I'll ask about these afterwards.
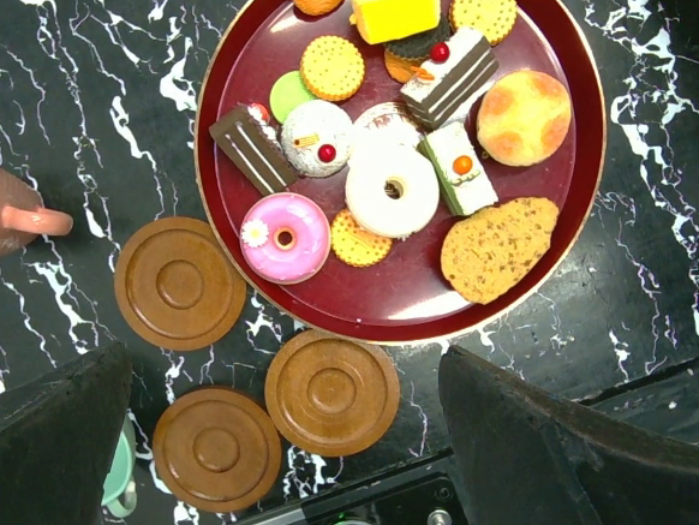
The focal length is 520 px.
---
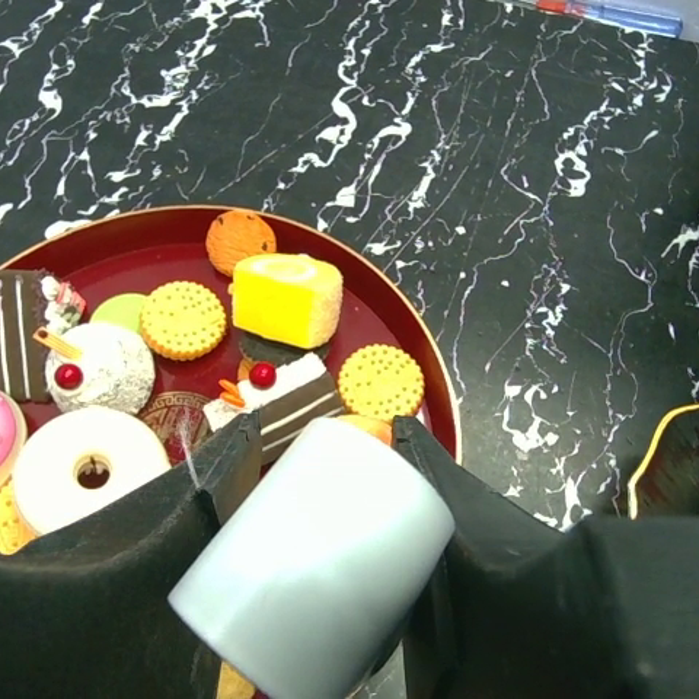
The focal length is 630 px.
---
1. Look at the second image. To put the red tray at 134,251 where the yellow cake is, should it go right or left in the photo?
right
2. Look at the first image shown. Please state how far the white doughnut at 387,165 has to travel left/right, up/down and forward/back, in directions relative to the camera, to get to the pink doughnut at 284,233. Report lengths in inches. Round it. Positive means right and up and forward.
[-3, -2, 1]
